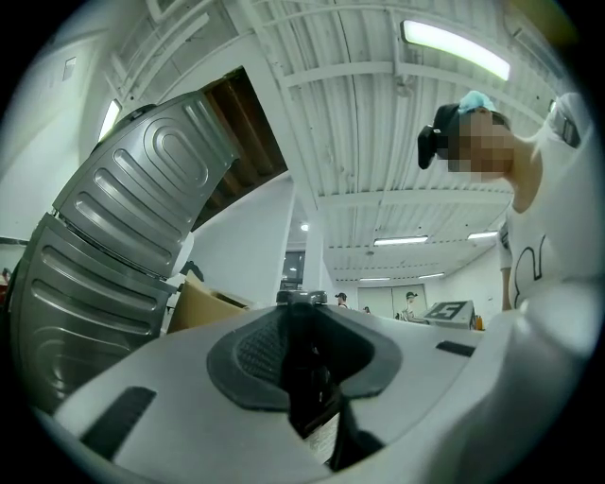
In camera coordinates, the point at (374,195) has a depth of 80.0 in.
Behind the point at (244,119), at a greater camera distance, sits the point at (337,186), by 37.5 in.
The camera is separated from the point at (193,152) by 19.8 in.
